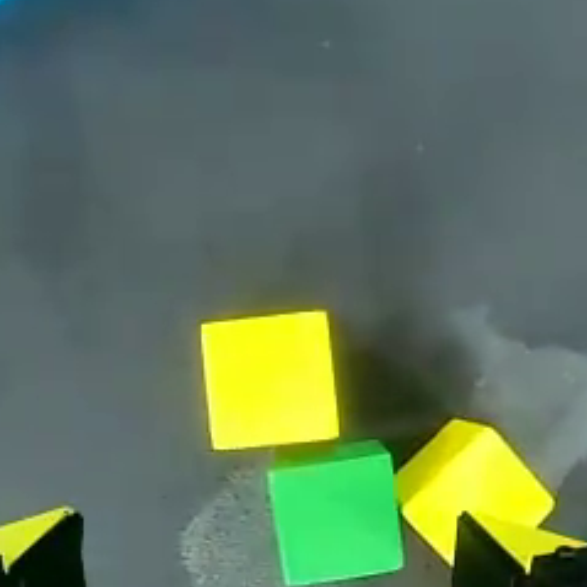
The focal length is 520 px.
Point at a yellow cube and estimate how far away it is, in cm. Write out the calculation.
Pixel: (266, 364)
Endpoints: (262, 316), (276, 446)
Apparent span = √((276 - 262)² + (446 - 316)²) = 131 px
Real span ≈ 2.9 cm
Depth = focal length · real span / apparent span = 520 · 2.9 / 131 = 11.5 cm
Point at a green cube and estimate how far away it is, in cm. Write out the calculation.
Pixel: (332, 499)
Endpoints: (276, 524), (397, 503)
Apparent span = √((397 - 276)² + (524 - 503)²) = 123 px
Real span ≈ 2.8 cm
Depth = focal length · real span / apparent span = 520 · 2.8 / 123 = 11.8 cm
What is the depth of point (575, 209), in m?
0.142
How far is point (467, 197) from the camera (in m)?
0.144
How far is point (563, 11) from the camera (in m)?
0.147
